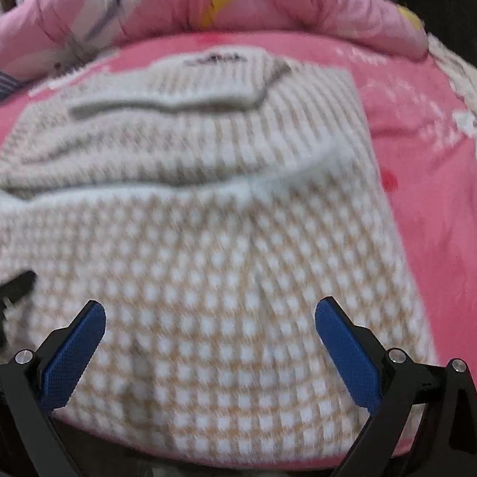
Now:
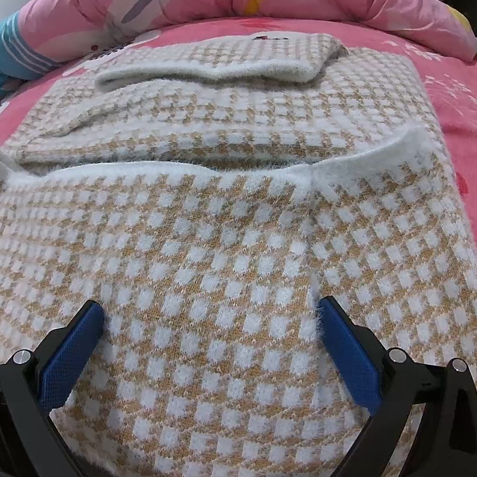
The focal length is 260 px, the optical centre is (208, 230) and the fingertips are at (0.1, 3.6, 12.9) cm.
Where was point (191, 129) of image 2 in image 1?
[154, 156]
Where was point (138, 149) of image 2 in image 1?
[112, 174]
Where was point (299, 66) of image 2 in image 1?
[242, 93]
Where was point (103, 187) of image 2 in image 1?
[87, 209]
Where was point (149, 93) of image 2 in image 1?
[117, 124]
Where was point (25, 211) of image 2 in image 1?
[21, 232]
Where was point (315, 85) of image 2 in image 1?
[257, 106]
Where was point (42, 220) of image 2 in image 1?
[37, 239]
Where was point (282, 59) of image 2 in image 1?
[229, 86]
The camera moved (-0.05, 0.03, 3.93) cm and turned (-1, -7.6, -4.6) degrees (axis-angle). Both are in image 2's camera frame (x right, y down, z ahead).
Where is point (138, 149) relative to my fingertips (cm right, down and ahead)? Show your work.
Match in image 1: (112, 174)
Lens distortion: too large to triangulate
Depth ≈ 13.7 cm
Right of the camera ≈ -3.9 cm
Down from the camera ≈ -4.6 cm
From the fingertips = (right, down, depth) - fingertips = (-3.9, -4.6, 13.7) - (0.1, 3.6, 12.9) = (-4.0, -8.2, 0.8) cm
If I closed now, would that point be between the fingertips? no
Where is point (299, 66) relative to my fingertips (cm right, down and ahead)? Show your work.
Match in image 1: (242, 93)
Lens distortion: too large to triangulate
Depth ≈ 15.3 cm
Right of the camera ≈ 6.7 cm
Down from the camera ≈ -12.0 cm
From the fingertips = (right, down, depth) - fingertips = (6.7, -12.0, 15.3) - (0.1, 3.6, 12.9) = (6.6, -15.6, 2.4) cm
If I closed now, would that point be between the fingertips? no
